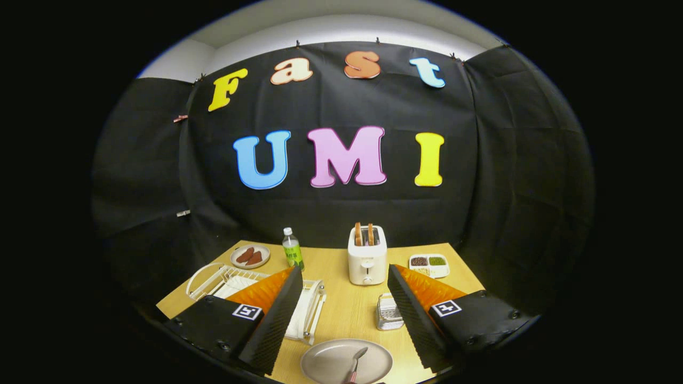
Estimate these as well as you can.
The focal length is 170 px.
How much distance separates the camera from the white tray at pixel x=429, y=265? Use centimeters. Approx. 57.6 centimetres
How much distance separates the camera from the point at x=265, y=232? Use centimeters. Approx. 85.3 centimetres
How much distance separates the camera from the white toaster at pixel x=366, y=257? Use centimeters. Approx. 48.3 centimetres
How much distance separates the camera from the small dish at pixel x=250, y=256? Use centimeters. Approx. 65.6 centimetres
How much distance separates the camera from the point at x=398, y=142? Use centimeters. Approx. 74.3 centimetres
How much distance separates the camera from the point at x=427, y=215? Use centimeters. Approx. 84.1 centimetres
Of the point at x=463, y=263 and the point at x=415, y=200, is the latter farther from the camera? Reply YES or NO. YES
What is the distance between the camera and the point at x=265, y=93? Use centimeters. Approx. 66.1 centimetres
